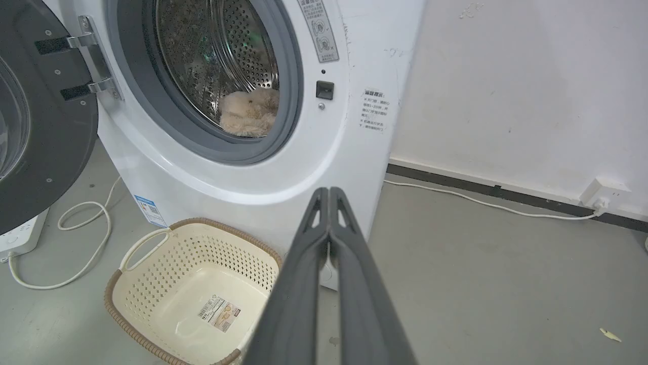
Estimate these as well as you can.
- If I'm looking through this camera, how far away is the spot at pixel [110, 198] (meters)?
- It's about 0.881 meters away.
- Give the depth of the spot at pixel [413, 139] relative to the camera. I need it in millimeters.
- The depth is 862 millimeters.
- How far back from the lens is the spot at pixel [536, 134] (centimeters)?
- The camera is 71.8 centimeters from the spot at pixel [536, 134].
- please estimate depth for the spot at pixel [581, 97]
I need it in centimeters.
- Maybe 63.2 centimeters.
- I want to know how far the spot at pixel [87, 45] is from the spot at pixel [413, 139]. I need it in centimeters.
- 85.1 centimeters or so.
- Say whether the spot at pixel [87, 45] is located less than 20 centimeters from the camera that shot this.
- no
